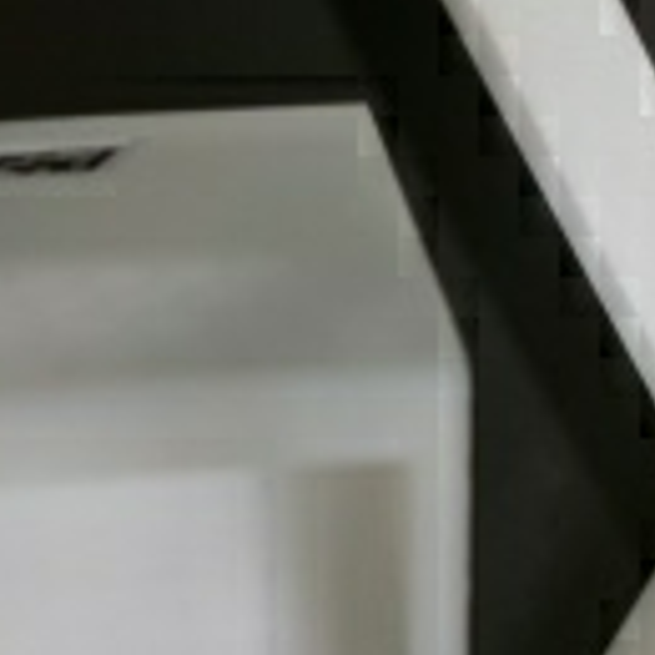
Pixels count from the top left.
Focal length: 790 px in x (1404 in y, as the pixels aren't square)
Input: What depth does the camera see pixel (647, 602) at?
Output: roughly 197 mm
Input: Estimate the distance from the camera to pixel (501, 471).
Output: roughly 192 mm
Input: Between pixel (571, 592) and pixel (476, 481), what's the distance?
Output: roughly 31 mm
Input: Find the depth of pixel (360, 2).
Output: roughly 176 mm
